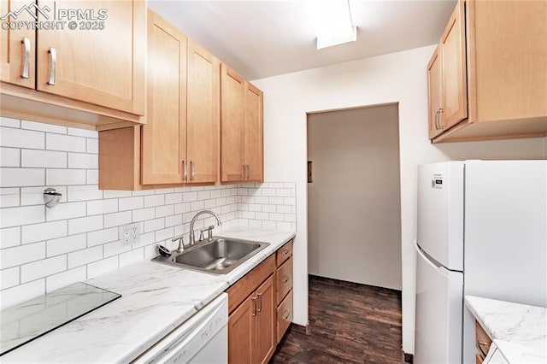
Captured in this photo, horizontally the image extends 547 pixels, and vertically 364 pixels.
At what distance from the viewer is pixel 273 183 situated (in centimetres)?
237

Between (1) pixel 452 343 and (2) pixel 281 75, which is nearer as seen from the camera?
(1) pixel 452 343

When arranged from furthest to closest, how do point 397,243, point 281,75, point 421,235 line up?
point 397,243 > point 281,75 > point 421,235

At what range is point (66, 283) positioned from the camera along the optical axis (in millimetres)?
1134

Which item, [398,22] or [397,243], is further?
[397,243]

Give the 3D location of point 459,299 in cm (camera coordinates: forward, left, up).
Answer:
(117, -92, -58)

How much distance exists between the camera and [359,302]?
2.78 meters

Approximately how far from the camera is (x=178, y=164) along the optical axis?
138 cm

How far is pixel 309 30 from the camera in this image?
1.65m

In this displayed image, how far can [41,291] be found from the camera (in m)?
1.05

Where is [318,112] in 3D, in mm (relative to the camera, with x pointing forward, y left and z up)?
(2225, -421, 653)

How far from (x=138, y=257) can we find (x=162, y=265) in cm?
18

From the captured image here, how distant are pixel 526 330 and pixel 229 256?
1752mm

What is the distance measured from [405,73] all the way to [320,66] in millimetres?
705

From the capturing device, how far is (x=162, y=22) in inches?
50.1

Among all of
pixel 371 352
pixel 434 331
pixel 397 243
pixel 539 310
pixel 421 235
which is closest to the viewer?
pixel 539 310

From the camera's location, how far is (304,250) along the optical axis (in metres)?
2.25

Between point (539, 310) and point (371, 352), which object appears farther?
point (371, 352)

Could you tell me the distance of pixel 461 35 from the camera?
1.17 m

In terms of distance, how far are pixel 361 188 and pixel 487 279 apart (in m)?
2.06

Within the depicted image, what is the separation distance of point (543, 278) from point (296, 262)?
5.29 feet

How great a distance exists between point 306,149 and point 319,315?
5.72 ft

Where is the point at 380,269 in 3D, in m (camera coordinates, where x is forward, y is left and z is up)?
(3.09, -1.39, -1.14)
